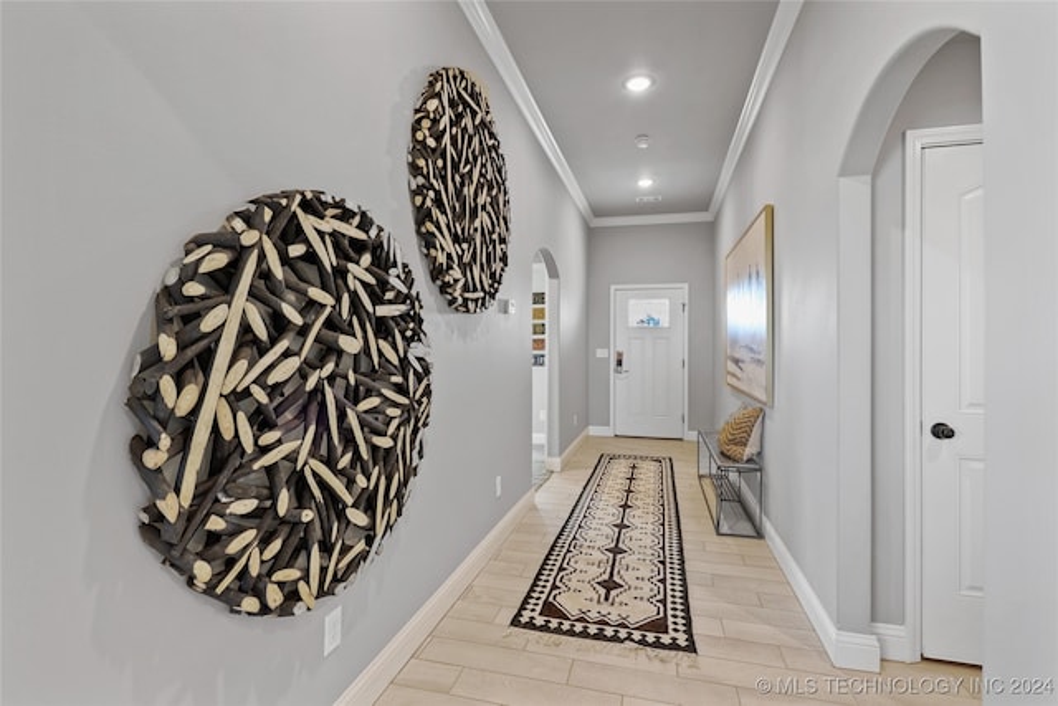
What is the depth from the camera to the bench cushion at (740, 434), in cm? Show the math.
Edge pixels: (741, 408), (741, 463)
True span across the line of sight ~ 35.7 cm
Span in the image = 463 - 408 = 55 px
Focal length ~ 510 px
Depth = focal length * true span / span in the image = 510 * 35.7 / 55 = 331.0 cm
